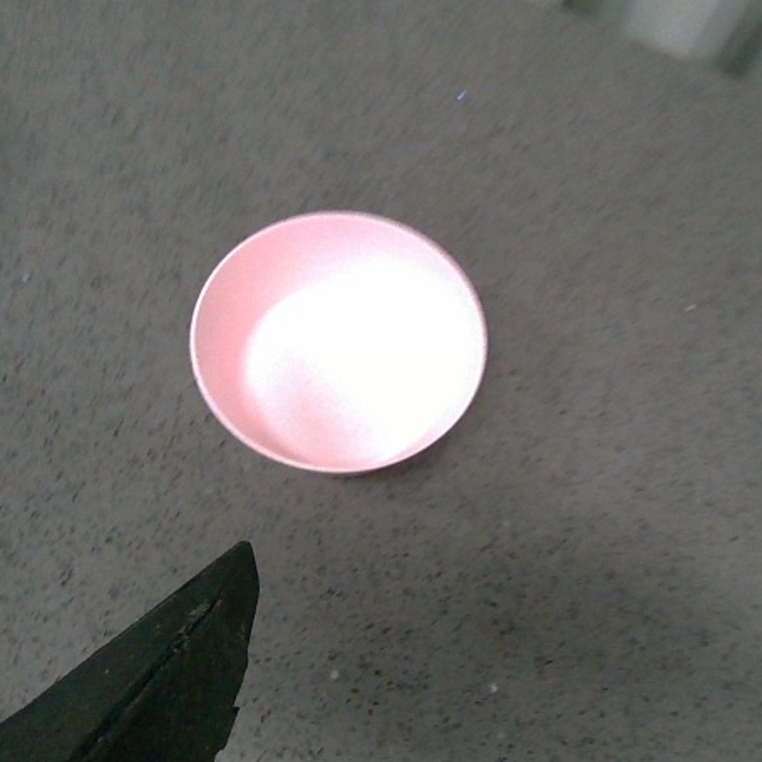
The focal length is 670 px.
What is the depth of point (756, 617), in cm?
31.1
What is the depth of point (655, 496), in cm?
32.4
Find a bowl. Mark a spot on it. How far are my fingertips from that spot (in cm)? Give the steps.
Where the fingertips would meet: at (513, 559), depth ≈ 10.0 cm
Bowl: at (340, 340), depth ≈ 32.5 cm
Forward = object depth - fingertip depth = 32.5 - 10.0 = 22.5 cm
Right of the fingertips ≈ -6.6 cm
Down from the fingertips ≈ -5.6 cm
Distance = √(forward² + right² + down²) = √(22.5² + (-6.6)² + (-5.6)²) = 24.1 cm
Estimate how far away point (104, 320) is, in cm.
30.8
